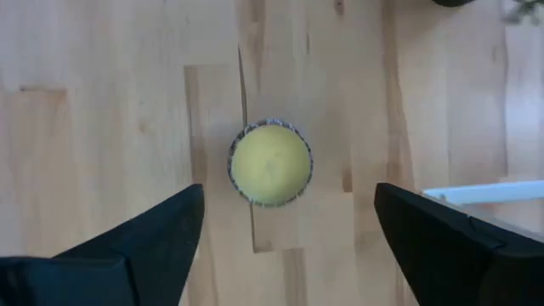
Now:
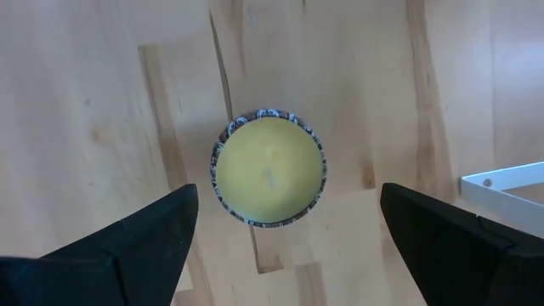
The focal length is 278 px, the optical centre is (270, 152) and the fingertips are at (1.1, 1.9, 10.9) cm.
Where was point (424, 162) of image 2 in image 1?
[393, 175]
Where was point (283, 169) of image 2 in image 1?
[281, 164]
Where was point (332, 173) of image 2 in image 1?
[317, 174]
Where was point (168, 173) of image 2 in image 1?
[193, 165]
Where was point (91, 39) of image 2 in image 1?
[150, 58]
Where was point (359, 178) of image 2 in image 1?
[341, 182]
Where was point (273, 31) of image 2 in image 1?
[283, 63]
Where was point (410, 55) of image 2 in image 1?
[385, 92]
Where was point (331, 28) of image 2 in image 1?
[326, 66]
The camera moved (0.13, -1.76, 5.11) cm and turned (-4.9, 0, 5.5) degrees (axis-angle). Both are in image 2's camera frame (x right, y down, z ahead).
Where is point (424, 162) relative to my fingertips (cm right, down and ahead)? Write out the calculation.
Same point in image 1: (393, 175)
Lens distortion: small
With the camera's turn undone = (393, 175) rotated by (4.9, 0, -5.5) degrees = (393, 139)
Shift in x = 393 - 424 = -31 px
Pixels from centre = 393 - 270 = 123 px
Depth = (focal length × move right - pixels from centre × move ahead) / shift = (278 × 0.13 - 123 × 5.11) / (-31) = (36.14 - 628.53) / (-31) = -592.39 / (-31) = 19.1 cm
Right of the camera = (x - centre x) × depth / focal length = (424 - 270) × 19.1 / 278 = 10.6 cm
Down from the camera = (y - centre y) × depth / focal length = (162 - 152) × 19.1 / 278 = 0.7 cm
Offset = (right, down, depth) - fingertips = (10.6, 0.7, 19.1) - (1.1, 1.9, 10.9) = (9.5, -1.2, 8.2) cm
Between the fingers? no
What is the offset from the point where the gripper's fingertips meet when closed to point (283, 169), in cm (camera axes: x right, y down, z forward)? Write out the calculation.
Same point in image 1: (281, 164)
Lens distortion: small
With the camera's turn undone = (281, 164) rotated by (4.9, 0, -5.5) degrees = (281, 139)
Shift in y = 139 - 169 = -30 px
Pixels from centre = 139 - 152 = -13 px
Depth = (focal length × move down - pixels from centre × move ahead) / shift = (278 × (-1.76) - (-13) × 5.11) / (-30) = (-489.28 - (-66.43)) / (-30) = -422.85 / (-30) = 14.1 cm
Right of the camera = (x - centre x) × depth / focal length = (283 - 270) × 14.1 / 278 = 0.7 cm
Down from the camera = (y - centre y) × depth / focal length = (169 - 152) × 14.1 / 278 = 0.9 cm
Offset = (right, down, depth) - fingertips = (0.7, 0.9, 14.1) - (1.1, 1.9, 10.9) = (-0.4, -1.0, 3.2) cm
Between the fingers? no
